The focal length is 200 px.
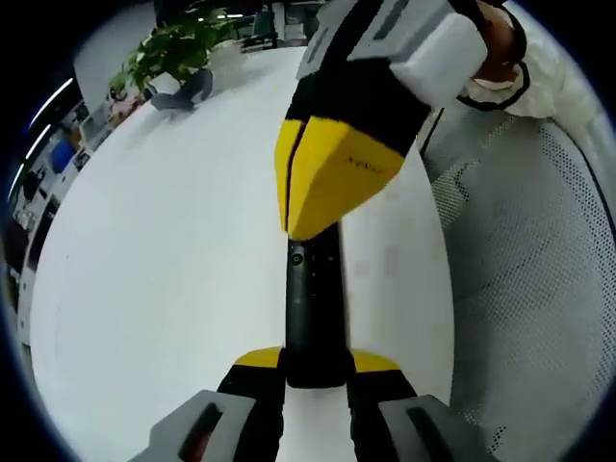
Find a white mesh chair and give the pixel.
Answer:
(525, 280)

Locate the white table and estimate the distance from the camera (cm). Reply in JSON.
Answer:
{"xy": [163, 260], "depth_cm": 15.7}

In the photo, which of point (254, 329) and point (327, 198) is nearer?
point (327, 198)

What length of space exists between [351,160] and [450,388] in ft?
0.555

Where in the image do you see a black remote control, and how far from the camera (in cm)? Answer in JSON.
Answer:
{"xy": [313, 308], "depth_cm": 11.5}

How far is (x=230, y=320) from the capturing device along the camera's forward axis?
0.135m

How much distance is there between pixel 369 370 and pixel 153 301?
0.185 m

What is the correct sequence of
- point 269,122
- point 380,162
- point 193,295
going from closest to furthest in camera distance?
point 380,162 < point 193,295 < point 269,122

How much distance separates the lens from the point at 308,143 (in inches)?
2.31

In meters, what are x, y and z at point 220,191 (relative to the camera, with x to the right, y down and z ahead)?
(-0.101, -0.057, 0.193)

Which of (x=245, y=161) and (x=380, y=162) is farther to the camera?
(x=245, y=161)

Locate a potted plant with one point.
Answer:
[167, 53]

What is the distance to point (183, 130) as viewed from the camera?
0.904ft

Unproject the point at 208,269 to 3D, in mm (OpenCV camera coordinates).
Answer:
(-91, 20, 153)

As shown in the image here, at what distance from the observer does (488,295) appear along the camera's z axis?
0.130 m

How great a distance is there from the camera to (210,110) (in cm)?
30.6

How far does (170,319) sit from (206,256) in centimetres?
6.6

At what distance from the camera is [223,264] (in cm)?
15.5

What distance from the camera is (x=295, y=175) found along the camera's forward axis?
0.066 metres

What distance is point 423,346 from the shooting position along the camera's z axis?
4.72 inches

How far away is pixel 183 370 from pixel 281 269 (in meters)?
0.120
